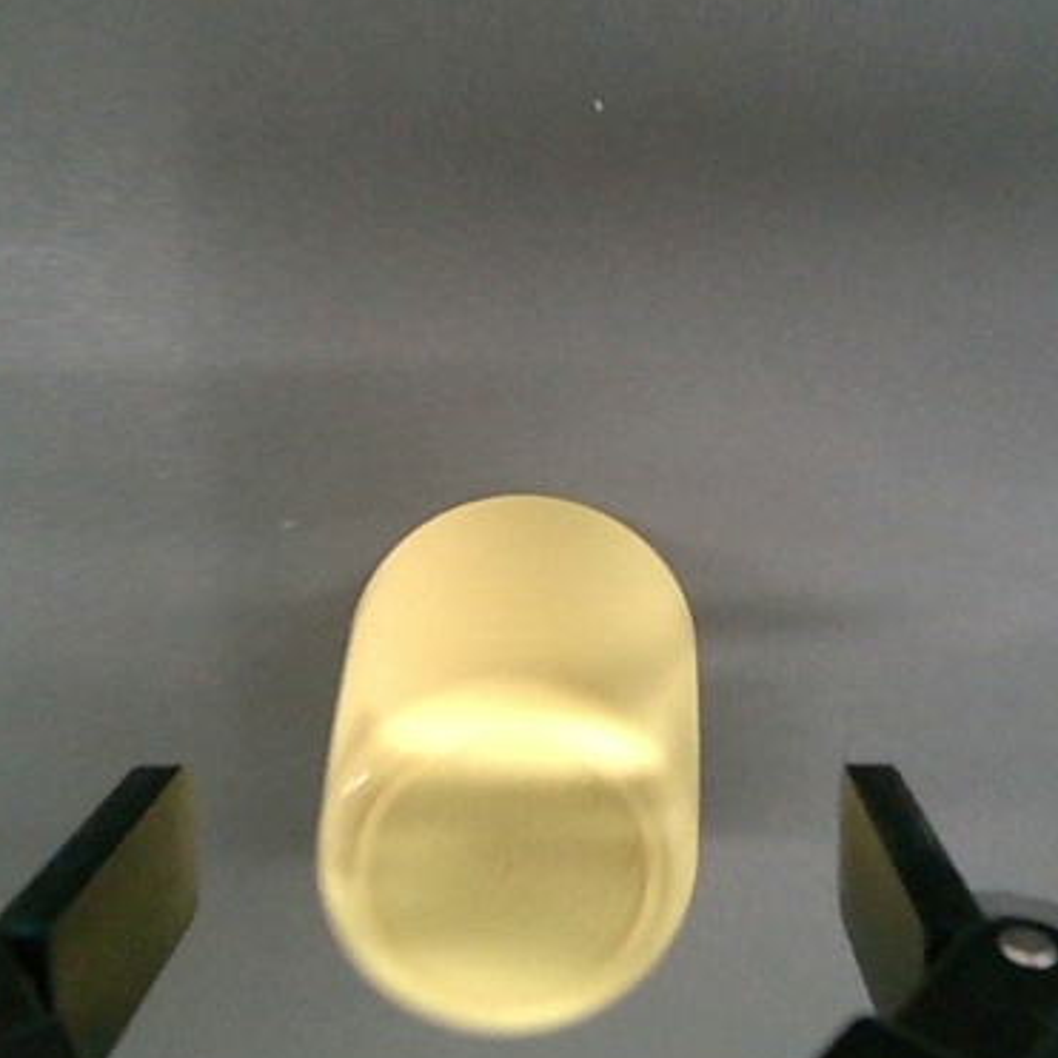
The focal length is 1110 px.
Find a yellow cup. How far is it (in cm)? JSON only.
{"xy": [511, 779], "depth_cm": 15.5}
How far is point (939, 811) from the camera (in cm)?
24.9
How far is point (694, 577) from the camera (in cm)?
24.0
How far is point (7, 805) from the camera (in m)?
0.24
